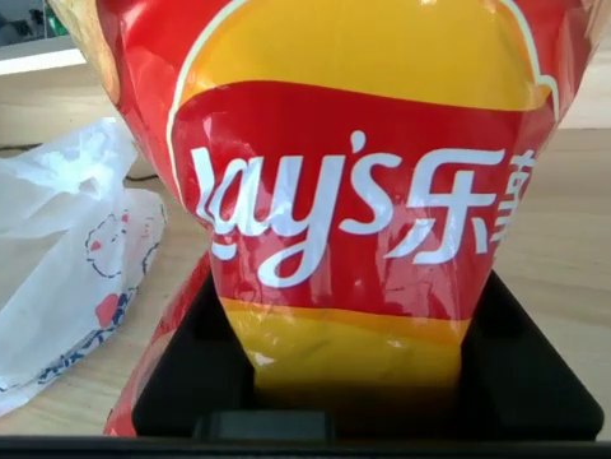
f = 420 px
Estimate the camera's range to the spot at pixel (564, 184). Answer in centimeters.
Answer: 39.9
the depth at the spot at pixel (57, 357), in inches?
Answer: 11.7
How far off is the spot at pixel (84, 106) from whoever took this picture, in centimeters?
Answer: 71.1
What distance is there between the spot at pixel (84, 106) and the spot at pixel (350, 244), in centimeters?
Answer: 77.9
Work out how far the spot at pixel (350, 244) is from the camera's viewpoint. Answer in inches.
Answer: 2.6
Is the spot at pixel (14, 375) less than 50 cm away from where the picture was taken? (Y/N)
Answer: Y.
